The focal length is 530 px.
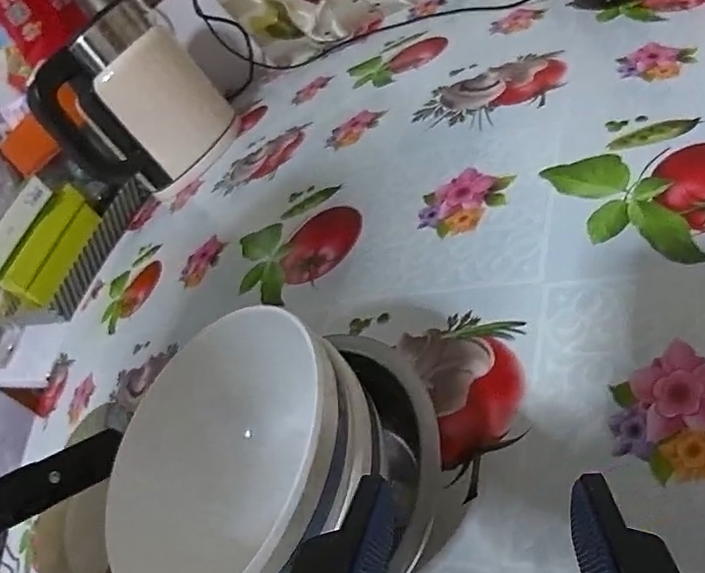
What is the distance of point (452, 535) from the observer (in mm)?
182

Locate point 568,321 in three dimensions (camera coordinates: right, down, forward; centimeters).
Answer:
(9.0, 1.4, 21.0)

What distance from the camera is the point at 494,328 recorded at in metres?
0.230

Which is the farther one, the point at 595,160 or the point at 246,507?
the point at 595,160

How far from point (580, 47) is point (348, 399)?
334 millimetres

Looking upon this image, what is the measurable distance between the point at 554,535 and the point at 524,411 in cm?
5.3

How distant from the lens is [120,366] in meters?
0.436

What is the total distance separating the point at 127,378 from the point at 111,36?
377 millimetres

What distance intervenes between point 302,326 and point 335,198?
0.233 meters

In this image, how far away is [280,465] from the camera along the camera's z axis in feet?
0.594

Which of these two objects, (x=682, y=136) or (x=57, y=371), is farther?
(x=57, y=371)

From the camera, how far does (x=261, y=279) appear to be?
1.216 feet

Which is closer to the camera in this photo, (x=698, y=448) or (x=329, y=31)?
(x=698, y=448)

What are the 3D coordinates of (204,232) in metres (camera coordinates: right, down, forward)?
(-0.140, -0.052, 0.483)

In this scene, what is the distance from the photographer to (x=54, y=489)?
0.185 metres

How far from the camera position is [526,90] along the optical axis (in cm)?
33.9

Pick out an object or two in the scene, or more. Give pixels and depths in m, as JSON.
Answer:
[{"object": "kettle", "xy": [150, 118], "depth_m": 0.552}, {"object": "steel bowl", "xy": [406, 445], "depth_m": 0.177}]

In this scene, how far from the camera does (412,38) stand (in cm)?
52.2
